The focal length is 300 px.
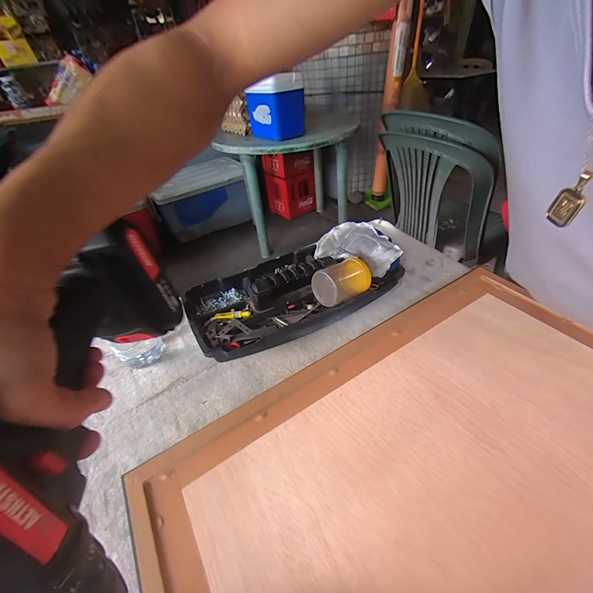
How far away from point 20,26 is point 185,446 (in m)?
2.826

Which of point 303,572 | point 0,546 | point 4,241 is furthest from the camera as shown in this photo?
point 303,572

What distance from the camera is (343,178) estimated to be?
1885 millimetres

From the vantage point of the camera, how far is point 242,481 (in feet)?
1.039

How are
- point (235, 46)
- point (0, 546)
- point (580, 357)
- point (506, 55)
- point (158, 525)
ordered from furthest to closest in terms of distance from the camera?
1. point (580, 357)
2. point (158, 525)
3. point (235, 46)
4. point (506, 55)
5. point (0, 546)

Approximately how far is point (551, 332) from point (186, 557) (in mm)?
524

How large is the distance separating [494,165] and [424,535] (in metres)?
1.045

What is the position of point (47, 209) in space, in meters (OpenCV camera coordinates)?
(-0.139, -0.049, 0.169)

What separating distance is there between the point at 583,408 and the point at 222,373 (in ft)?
1.459

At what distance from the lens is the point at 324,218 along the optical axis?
258.2 cm

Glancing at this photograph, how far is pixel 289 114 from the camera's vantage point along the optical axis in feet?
5.012

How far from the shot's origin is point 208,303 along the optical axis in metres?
0.542

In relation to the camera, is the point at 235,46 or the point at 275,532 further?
the point at 275,532

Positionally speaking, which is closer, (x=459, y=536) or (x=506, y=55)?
(x=506, y=55)

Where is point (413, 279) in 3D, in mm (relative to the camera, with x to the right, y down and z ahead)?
(215, -30, 558)

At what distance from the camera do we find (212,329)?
0.476 meters

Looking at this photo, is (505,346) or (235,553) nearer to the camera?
(235,553)

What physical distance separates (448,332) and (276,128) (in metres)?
1.421

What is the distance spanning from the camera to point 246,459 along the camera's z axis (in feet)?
1.090

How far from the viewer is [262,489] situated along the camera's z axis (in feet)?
1.013

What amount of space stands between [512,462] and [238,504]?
28.4 cm

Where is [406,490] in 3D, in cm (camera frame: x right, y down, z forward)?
(10.7, 18.9, 29.5)

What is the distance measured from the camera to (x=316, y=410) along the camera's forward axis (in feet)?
1.209
